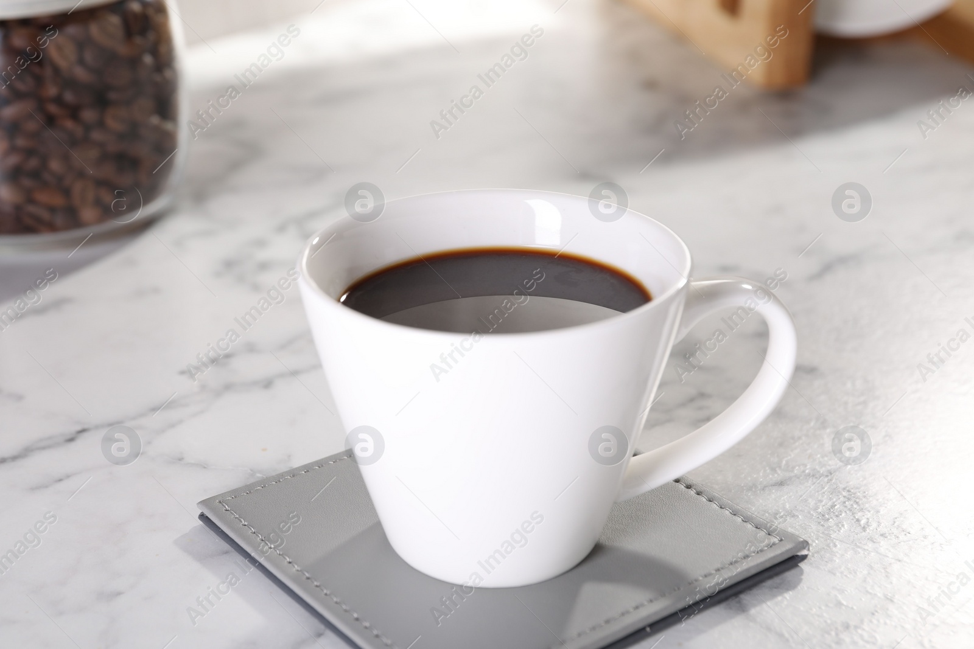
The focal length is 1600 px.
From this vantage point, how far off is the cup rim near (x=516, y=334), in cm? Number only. 33.3
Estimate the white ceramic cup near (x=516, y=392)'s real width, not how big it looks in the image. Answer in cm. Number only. 8.7
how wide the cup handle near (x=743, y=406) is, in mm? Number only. 27
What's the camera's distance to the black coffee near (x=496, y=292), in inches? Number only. 14.5
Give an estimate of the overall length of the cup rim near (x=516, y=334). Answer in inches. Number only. 3.3
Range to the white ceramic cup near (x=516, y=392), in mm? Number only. 334
